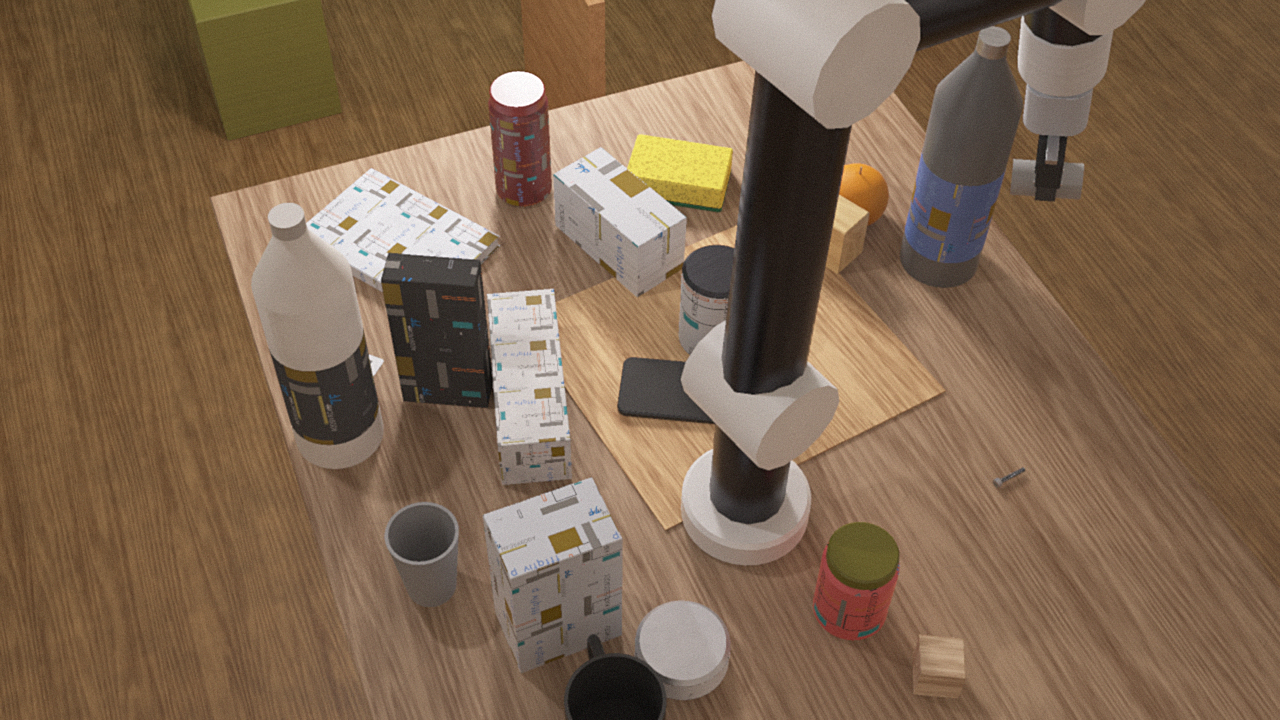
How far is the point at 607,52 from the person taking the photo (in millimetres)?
3286

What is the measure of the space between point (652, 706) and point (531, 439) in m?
0.281

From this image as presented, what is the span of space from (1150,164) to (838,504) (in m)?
1.959

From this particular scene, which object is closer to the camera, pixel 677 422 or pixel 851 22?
pixel 851 22

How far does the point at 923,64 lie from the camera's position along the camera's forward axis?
10.742ft

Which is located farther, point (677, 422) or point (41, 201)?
point (41, 201)

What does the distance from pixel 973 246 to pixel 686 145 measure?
1.165 ft

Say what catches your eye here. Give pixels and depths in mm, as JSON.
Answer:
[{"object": "box", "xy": [555, 573], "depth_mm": 1197}]

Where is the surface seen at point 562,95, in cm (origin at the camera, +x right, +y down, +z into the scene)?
(-15.8, -53.8, 294.8)

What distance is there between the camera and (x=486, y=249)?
1.616m

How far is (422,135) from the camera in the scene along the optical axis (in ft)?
10.180

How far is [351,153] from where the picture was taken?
306.5 centimetres

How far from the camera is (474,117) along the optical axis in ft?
10.306

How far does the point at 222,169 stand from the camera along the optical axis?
3.029 m

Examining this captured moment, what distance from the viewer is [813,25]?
913mm

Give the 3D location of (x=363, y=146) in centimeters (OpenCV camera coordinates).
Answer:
(-58.7, -45.3, 307.9)

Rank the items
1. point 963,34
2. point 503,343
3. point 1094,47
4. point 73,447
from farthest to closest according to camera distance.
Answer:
point 73,447
point 503,343
point 1094,47
point 963,34

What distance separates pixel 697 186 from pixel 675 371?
0.253m
